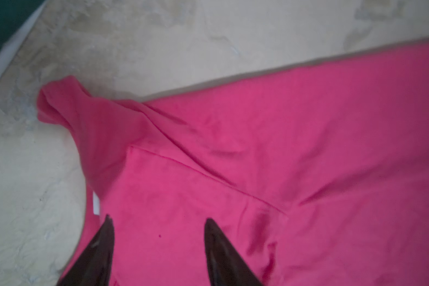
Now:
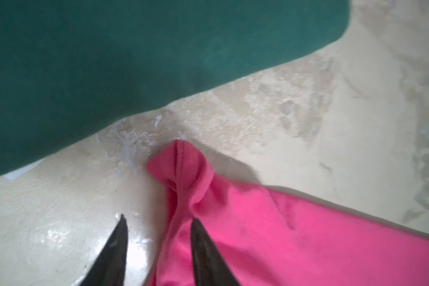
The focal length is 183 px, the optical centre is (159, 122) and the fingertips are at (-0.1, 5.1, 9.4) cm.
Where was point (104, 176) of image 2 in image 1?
[21, 136]
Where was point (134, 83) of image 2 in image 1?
out of view
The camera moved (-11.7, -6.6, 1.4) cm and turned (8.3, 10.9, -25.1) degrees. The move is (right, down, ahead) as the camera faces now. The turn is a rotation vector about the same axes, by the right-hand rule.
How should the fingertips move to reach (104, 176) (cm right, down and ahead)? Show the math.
Same point in image 1: (21, 136)
Lens distortion: small
Without the rotation = (21, 136) rotated by (-8.3, -10.9, 25.1) degrees = (-39, 87)
Disparity in x = -39 - 104 = -143 px
Pixels from centre = -39 - 159 = -198 px
Depth = (focal length × move right - pixels from centre × move ahead) / disparity = (183 × (-11.7) - (-198) × 1.4) / (-143) = (-2141.1 - (-277.2)) / (-143) = -1863.9 / (-143) = 13.0 cm
Right of the camera ≈ -3.9 cm
Down from the camera ≈ 3.6 cm
From the fingertips = (right, down, depth) - fingertips = (-3.9, 3.6, 13.0) - (-0.1, 5.1, 9.4) = (-3.8, -1.5, 3.6) cm
Between the fingers? no
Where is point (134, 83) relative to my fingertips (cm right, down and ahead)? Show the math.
Same point in image 1: out of view, so can't triangulate
Depth by eye ≈ 7.8 cm
Right of the camera ≈ -1.1 cm
Down from the camera ≈ -1.5 cm
From the fingertips = (right, down, depth) - fingertips = (-1.1, -1.5, 7.8) - (-0.1, 5.1, 9.4) = (-1.0, -6.6, -1.6) cm
Between the fingers? no
